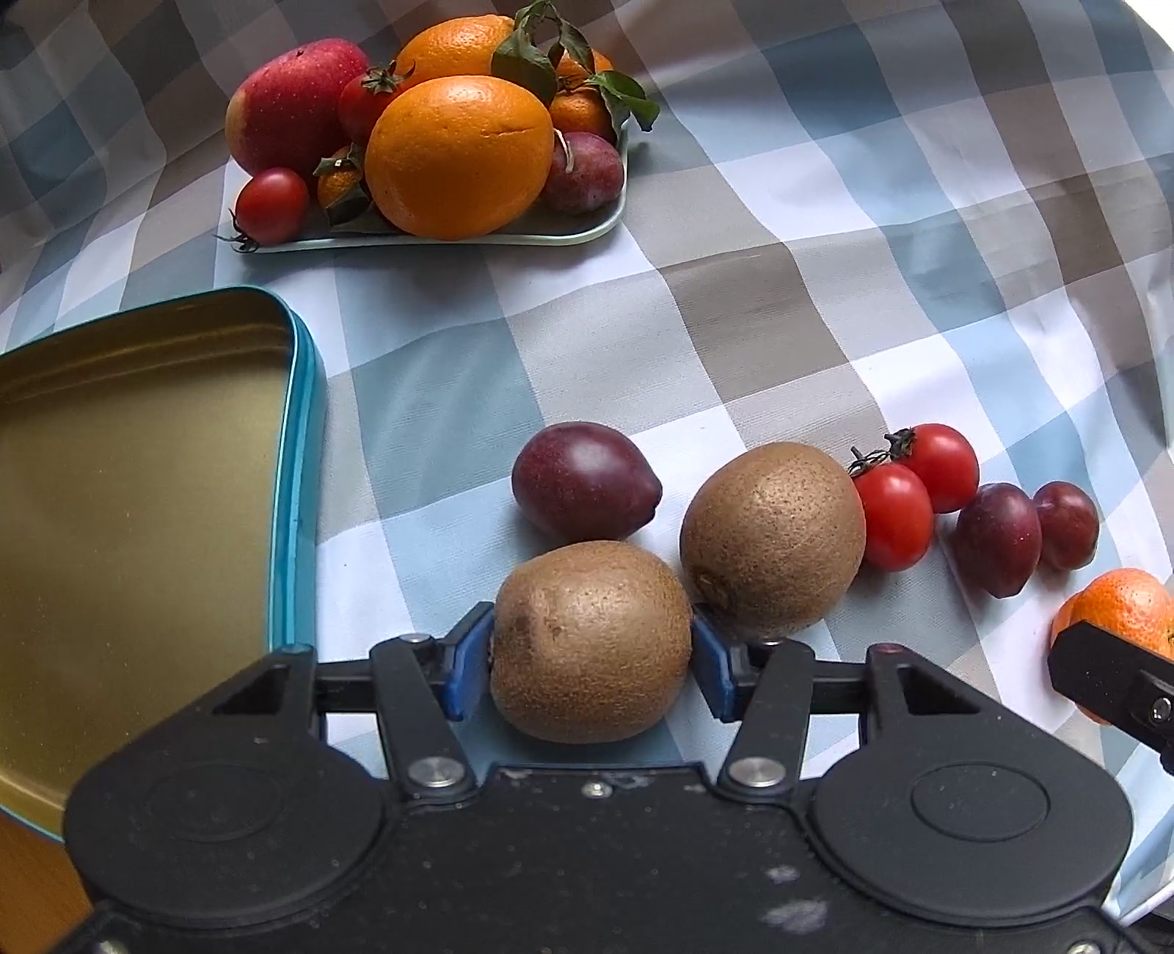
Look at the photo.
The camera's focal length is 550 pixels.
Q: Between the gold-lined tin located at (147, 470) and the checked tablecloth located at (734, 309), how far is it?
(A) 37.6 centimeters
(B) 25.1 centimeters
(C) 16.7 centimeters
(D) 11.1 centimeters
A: (B)
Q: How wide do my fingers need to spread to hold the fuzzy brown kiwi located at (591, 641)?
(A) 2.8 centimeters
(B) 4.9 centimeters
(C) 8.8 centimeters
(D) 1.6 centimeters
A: (B)
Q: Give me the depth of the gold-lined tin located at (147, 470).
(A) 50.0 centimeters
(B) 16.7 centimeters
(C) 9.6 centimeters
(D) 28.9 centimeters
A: (B)
